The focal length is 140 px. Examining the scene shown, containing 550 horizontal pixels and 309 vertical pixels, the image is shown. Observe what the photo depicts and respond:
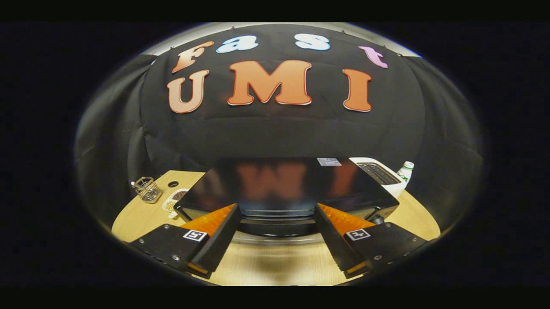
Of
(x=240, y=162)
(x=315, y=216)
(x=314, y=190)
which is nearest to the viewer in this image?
(x=315, y=216)

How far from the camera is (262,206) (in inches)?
7.01

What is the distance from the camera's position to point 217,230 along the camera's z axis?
0.289 feet

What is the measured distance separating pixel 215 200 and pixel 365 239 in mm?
195

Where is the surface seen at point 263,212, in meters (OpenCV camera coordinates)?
(-0.015, 0.086, 0.167)

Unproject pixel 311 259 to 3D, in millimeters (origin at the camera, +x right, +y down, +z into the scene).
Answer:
(79, 268, 221)

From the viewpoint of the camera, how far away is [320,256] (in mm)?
226

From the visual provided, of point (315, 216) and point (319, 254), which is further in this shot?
point (319, 254)

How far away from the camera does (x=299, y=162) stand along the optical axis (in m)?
0.319

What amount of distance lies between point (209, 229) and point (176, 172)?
80.5 centimetres

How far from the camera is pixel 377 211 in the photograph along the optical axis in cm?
15.5

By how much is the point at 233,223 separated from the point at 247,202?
2.55 inches

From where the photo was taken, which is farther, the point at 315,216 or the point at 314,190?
the point at 314,190

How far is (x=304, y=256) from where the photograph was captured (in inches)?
9.18

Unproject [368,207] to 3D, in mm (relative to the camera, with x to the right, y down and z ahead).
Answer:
(138, 88, 161)

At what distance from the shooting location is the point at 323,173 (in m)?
0.269

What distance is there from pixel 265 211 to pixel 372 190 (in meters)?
0.187

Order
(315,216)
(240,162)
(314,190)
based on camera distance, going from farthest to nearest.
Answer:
(240,162)
(314,190)
(315,216)

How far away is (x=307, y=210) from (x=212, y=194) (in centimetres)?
14.6

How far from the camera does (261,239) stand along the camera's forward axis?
269 mm

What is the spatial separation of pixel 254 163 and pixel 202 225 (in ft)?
0.742

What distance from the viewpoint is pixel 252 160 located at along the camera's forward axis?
0.333 metres
